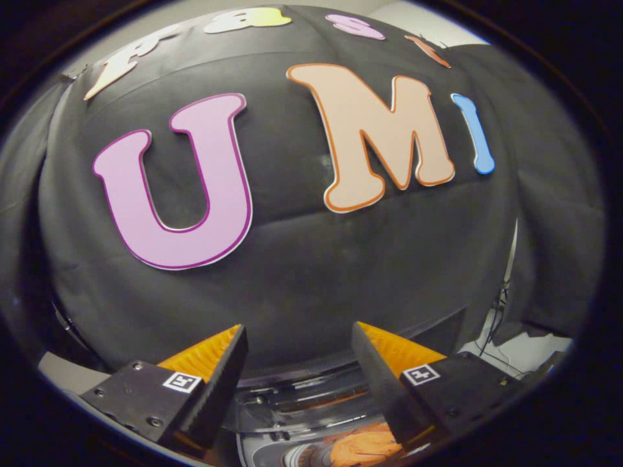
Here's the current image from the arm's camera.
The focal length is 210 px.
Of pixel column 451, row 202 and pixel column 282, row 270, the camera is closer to pixel column 282, row 270.
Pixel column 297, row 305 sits 33.6 cm from the camera.
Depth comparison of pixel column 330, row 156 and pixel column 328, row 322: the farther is pixel column 328, row 322.
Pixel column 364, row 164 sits 30.4 cm from the camera.
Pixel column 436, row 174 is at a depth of 34.2 cm.
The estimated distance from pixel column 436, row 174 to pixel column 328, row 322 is 37.9 cm.
